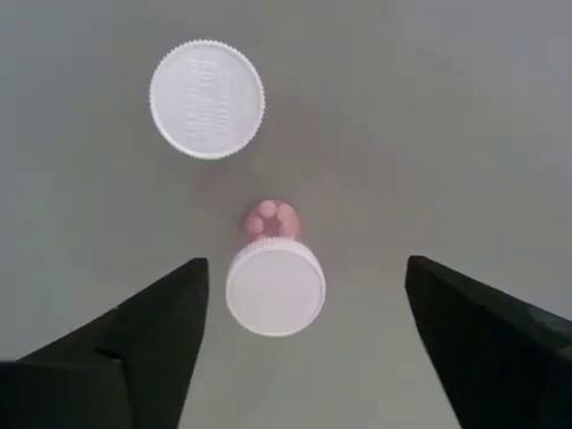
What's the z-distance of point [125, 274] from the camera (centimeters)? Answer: It's about 16.1cm away.
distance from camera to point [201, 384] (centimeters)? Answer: The camera is 17.7cm from point [201, 384].
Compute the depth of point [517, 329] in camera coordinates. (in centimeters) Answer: 6.5cm or so.
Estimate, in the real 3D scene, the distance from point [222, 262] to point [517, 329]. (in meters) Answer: About 0.117m.
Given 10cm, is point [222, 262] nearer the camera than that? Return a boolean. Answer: false
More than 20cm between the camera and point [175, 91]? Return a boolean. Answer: false
